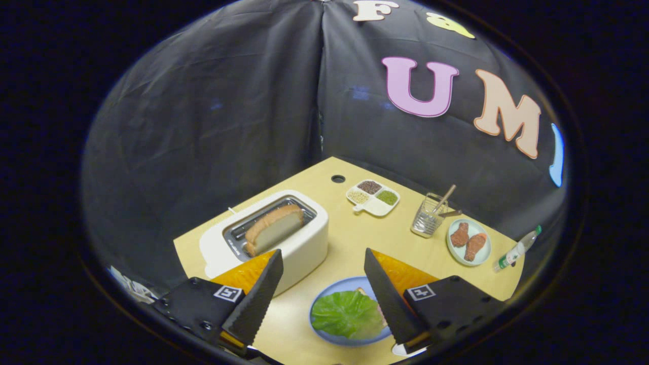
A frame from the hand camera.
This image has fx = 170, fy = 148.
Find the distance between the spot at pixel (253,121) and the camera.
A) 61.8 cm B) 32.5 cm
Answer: A)
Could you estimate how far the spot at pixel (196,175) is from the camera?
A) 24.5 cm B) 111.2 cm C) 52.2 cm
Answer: C)
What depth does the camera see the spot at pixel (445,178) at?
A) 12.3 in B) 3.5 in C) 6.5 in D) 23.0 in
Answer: D)
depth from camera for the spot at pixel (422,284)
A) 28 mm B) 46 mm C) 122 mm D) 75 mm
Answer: D)
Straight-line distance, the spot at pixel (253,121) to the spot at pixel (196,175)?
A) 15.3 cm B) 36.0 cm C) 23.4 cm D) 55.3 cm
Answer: B)
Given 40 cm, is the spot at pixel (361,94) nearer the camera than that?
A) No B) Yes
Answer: A)
